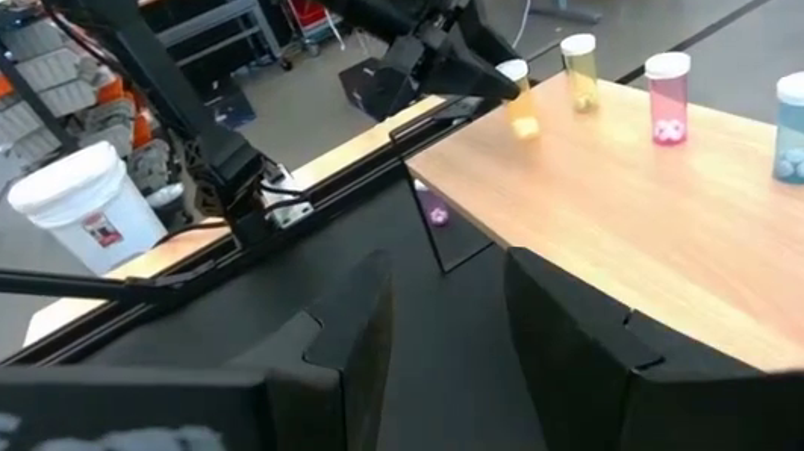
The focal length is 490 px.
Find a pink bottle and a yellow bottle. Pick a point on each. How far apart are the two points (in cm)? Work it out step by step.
Pink bottle: at (668, 65), depth ≈ 32.4 cm
Yellow bottle: at (514, 68), depth ≈ 39.0 cm
Difference in the image plane ≈ 8.9 cm
Depth difference = 39.0 - 32.4 = 6.6 cm
Distance = sqrt(difference in the image plane^2 + depth difference^2) = sqrt(8.9^2 + 6.6^2) = 11.1 cm
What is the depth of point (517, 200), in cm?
35.5
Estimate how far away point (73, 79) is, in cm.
218.6
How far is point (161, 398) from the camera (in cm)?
3.5
